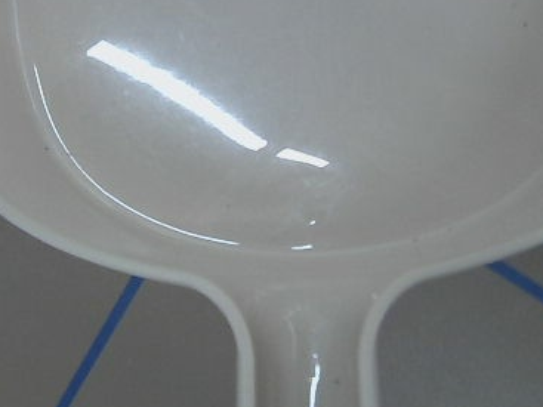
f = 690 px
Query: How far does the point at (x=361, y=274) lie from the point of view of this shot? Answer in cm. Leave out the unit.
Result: 17
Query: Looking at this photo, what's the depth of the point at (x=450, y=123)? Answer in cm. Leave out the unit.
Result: 22
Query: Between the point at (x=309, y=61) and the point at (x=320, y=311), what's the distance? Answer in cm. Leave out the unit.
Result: 10
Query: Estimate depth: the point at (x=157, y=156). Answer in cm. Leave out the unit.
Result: 22
